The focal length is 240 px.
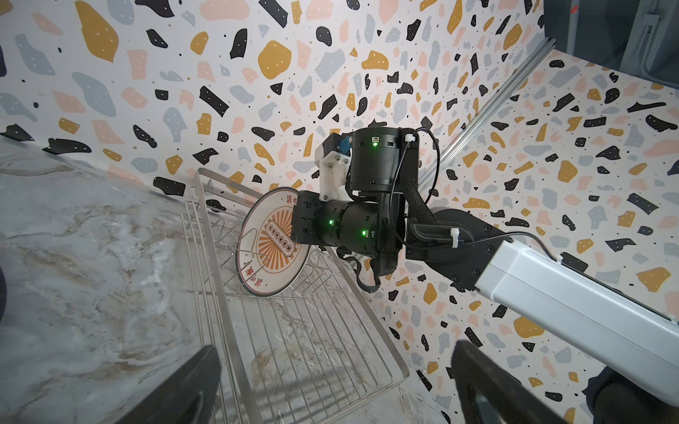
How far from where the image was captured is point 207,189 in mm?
533

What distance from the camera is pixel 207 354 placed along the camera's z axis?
0.087 metres

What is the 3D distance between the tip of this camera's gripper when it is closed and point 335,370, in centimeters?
40.5

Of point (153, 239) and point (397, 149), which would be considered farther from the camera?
point (153, 239)

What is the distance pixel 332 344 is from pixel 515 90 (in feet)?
3.041

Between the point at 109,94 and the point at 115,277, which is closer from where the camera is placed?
the point at 115,277

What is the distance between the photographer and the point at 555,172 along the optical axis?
66.1 centimetres

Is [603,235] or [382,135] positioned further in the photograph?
[603,235]

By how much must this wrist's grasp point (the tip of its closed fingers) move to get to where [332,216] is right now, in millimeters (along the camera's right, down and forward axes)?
(-4, -55, 182)

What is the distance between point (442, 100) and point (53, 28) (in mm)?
807

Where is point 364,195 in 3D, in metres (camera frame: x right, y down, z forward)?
(0.029, -0.023, 0.239)

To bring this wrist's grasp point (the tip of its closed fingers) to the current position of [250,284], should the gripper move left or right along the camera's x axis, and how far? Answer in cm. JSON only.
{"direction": "left", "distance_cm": 13.1}

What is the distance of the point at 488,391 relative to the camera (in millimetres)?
73

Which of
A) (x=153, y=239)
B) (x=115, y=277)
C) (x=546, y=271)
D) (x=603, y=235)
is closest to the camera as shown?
(x=546, y=271)

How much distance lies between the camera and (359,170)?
8.99 inches

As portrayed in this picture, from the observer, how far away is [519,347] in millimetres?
589

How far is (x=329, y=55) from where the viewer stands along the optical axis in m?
0.488

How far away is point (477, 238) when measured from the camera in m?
0.204

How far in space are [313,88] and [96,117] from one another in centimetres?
37.7

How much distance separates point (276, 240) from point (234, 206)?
26.0 centimetres

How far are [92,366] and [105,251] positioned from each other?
144 mm

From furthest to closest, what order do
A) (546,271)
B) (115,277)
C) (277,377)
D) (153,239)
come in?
(153,239)
(277,377)
(115,277)
(546,271)

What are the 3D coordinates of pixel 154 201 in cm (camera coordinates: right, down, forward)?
(-33.0, -3.2, 43.3)

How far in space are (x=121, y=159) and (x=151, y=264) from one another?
0.709 feet

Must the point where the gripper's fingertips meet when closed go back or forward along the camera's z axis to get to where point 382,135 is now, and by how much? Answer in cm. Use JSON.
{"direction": "forward", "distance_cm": 12.1}

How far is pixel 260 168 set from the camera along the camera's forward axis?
56.5 centimetres

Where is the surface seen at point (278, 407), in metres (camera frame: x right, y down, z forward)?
(-0.077, 0.235, 0.319)
